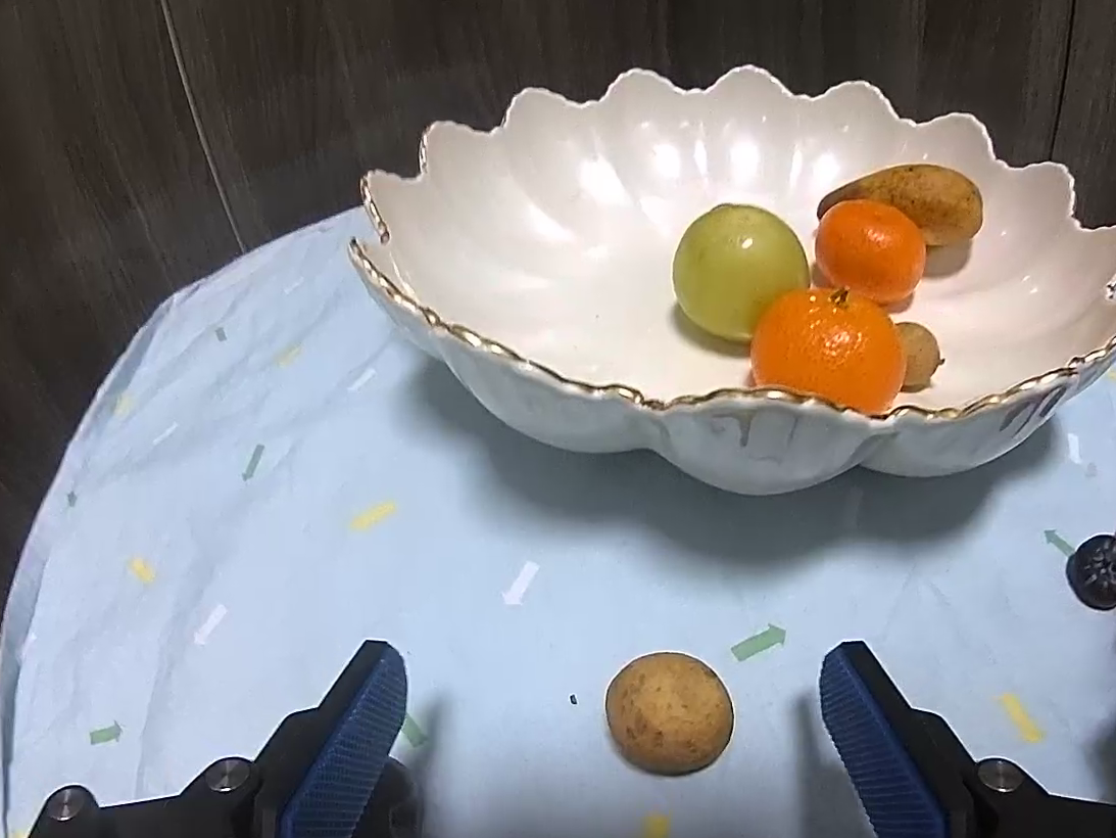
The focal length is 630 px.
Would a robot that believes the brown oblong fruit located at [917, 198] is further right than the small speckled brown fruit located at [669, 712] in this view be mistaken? no
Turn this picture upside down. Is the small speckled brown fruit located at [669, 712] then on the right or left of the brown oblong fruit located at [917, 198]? right
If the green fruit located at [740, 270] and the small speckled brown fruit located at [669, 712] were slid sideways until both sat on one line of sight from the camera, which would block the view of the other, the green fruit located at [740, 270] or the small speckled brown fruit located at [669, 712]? the small speckled brown fruit
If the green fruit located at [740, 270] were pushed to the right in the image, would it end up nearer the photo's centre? no
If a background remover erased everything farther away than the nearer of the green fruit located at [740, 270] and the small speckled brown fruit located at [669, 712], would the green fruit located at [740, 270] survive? no
